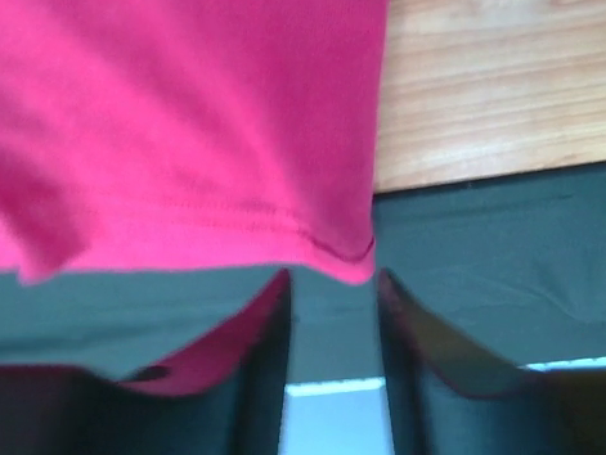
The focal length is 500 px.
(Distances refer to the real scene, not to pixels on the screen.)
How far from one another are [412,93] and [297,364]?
0.478 feet

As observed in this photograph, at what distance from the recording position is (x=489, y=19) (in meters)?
0.113

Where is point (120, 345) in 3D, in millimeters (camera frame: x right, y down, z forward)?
(-81, 52, 227)

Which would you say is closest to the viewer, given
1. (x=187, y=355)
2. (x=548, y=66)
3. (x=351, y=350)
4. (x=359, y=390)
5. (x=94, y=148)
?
(x=187, y=355)

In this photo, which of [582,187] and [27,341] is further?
[27,341]

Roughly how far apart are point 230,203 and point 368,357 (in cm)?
11.2

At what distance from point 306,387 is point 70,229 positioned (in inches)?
5.54

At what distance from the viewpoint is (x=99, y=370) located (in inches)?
9.61

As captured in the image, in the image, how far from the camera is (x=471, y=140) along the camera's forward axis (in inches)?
5.49

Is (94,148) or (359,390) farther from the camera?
(359,390)

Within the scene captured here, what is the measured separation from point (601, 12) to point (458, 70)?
3.5 cm

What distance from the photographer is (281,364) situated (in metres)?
0.121

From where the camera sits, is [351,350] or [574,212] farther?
[351,350]

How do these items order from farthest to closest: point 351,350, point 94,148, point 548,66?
point 351,350, point 94,148, point 548,66

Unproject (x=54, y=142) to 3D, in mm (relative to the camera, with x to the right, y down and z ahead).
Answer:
(-68, -24, 140)

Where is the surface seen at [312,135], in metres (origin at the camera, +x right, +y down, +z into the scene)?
(0.003, -0.025, 0.133)

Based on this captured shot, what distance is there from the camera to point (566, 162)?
0.143 meters

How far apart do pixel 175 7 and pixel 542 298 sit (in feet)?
0.539

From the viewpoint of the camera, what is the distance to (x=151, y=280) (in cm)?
19.3

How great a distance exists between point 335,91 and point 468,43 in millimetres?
35

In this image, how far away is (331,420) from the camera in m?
0.281

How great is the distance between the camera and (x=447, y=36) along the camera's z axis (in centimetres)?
11.7

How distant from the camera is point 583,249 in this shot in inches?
6.64
